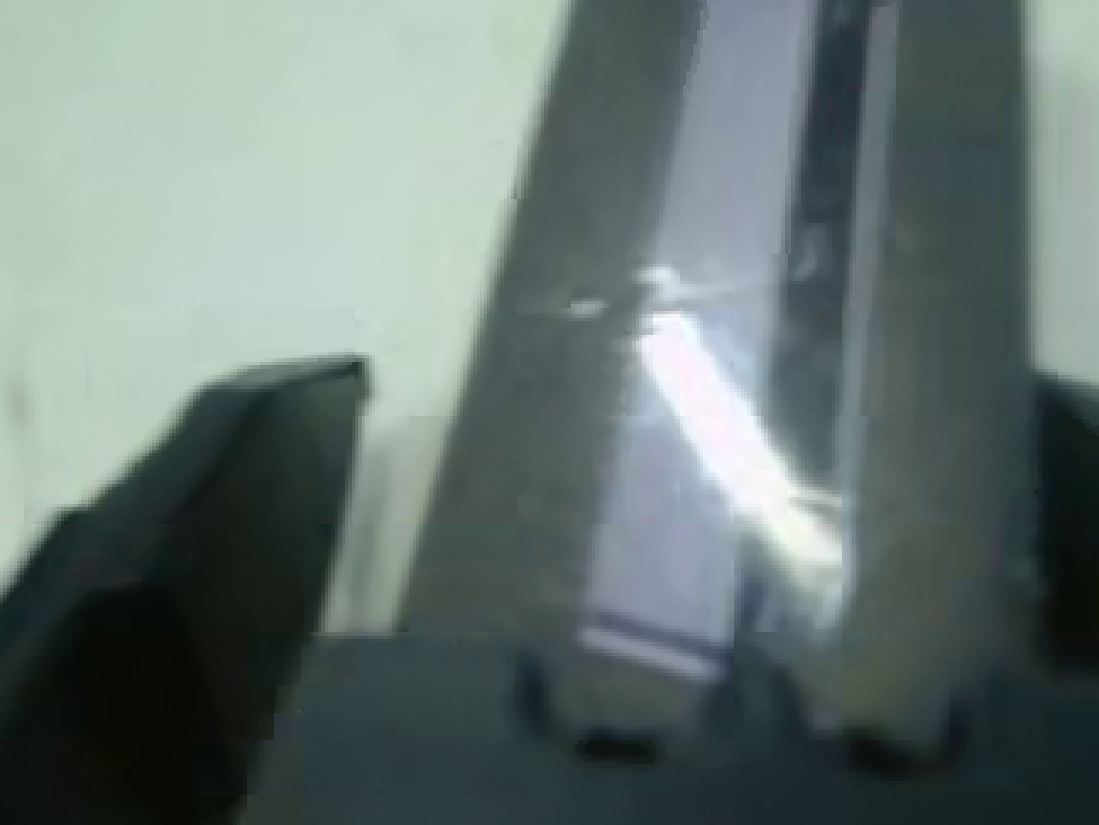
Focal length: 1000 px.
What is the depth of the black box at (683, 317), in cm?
9.5
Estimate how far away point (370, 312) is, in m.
0.131
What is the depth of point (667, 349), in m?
0.093
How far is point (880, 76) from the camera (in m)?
0.111
